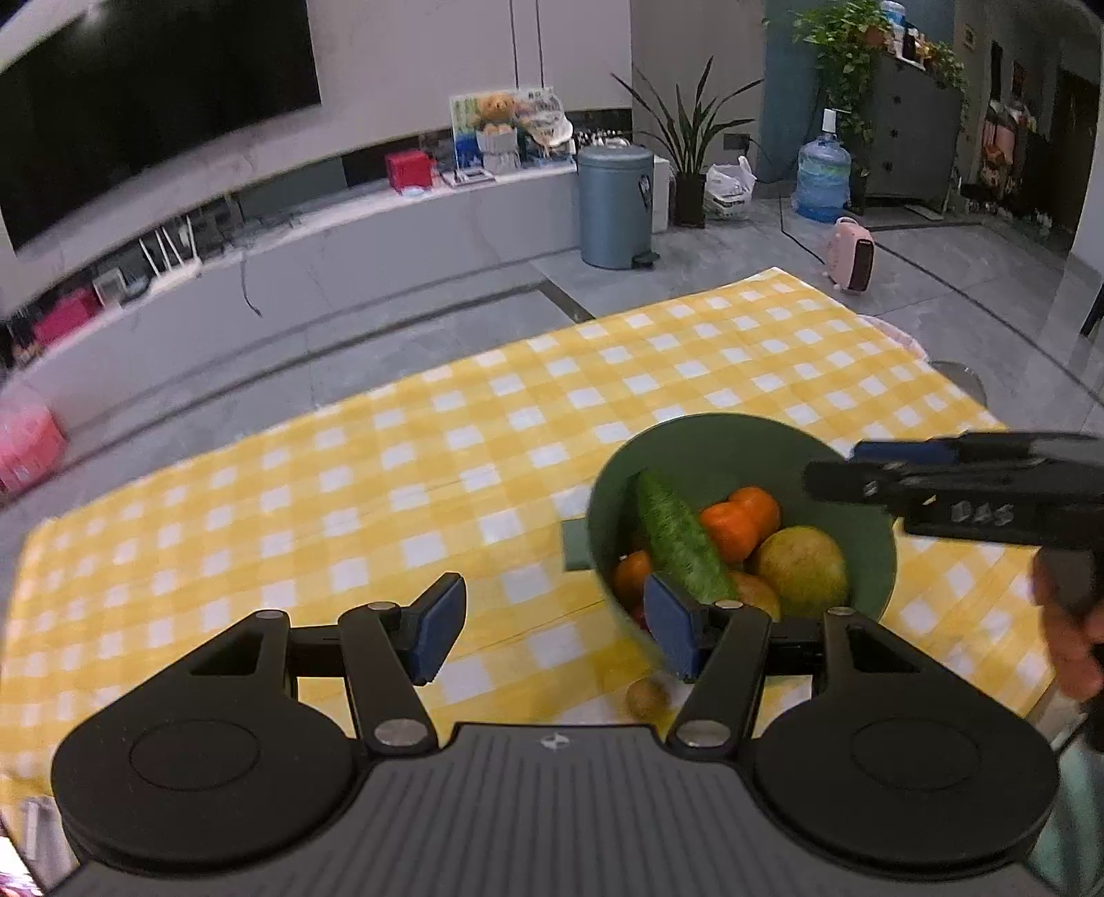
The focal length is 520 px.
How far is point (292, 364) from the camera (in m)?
1.377
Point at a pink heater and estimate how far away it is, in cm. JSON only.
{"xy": [854, 251], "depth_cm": 137.1}
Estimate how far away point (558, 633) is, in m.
0.331
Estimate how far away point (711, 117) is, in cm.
166.8
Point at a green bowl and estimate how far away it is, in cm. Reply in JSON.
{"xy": [725, 441], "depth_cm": 36.4}
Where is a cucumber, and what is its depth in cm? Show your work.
Position in the image: (680, 542)
Opposite edges: (650, 558), (704, 528)
Size in pixels = sqrt((704 - 650)**2 + (558 - 528)**2) = 62 px
Real size ~ 3.5 cm
Distance from the camera = focal length * real size / size in pixels = 520 * 3.5 / 62 = 29.4 cm
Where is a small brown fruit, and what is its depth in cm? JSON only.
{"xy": [647, 697], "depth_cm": 27.3}
